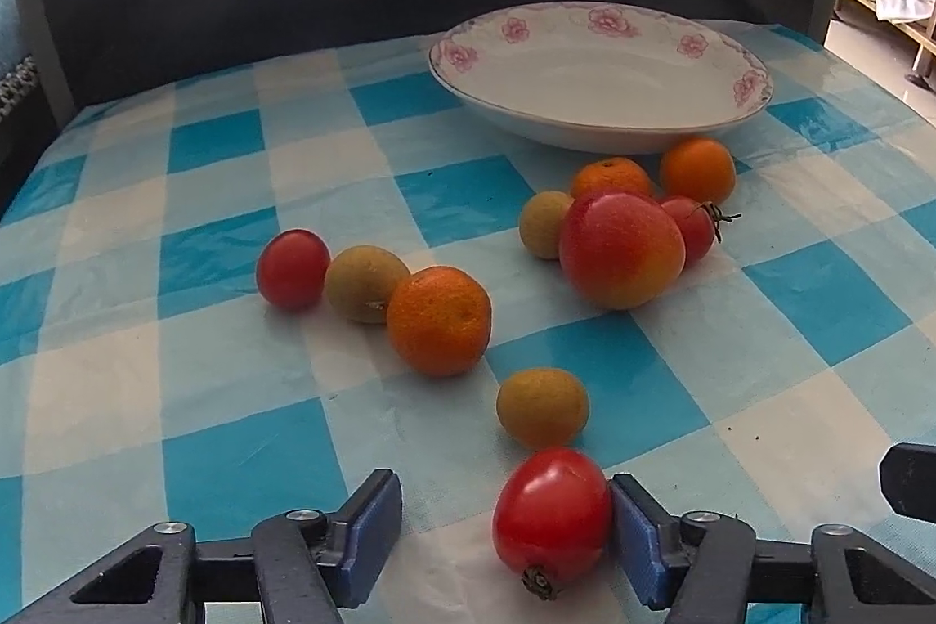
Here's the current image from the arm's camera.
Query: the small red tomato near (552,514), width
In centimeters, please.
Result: roughly 3.2 cm
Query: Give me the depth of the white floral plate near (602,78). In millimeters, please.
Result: Approximately 325 mm.
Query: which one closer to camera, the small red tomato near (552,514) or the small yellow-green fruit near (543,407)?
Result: The small red tomato, I think.
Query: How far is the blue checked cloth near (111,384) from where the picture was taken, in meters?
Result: I'd say 0.182 m.
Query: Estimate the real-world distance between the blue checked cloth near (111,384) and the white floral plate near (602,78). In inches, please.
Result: Roughly 11.6 in in a straight line.
